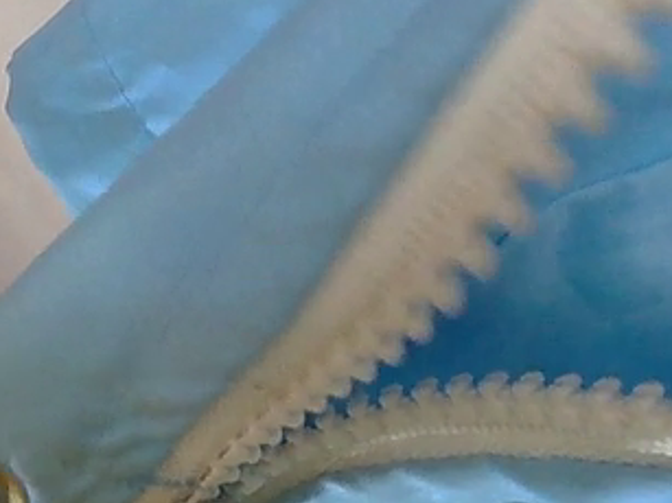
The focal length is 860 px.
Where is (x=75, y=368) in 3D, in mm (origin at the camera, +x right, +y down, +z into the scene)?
(-28, 13, 90)

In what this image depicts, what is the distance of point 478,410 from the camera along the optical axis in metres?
0.124

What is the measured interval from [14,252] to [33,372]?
0.452 feet

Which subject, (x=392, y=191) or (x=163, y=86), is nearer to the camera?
(x=392, y=191)

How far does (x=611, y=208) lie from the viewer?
0.453 feet

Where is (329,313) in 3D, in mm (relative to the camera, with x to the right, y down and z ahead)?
(-1, 7, 97)

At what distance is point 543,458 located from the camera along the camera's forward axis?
0.124 meters

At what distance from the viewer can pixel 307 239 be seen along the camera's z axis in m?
0.097

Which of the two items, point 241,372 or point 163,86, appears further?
point 163,86

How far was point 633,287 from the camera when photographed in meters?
0.136

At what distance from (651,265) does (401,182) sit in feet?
0.182

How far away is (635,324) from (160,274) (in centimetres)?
7.6

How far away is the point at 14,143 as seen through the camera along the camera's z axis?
213mm

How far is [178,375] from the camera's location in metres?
0.095

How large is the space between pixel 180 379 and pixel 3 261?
0.141 meters

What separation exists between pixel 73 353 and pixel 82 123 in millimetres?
76

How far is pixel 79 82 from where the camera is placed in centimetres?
15.6

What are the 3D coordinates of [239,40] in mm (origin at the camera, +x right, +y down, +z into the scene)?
(-17, -36, 150)

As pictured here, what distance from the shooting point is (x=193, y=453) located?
0.314ft
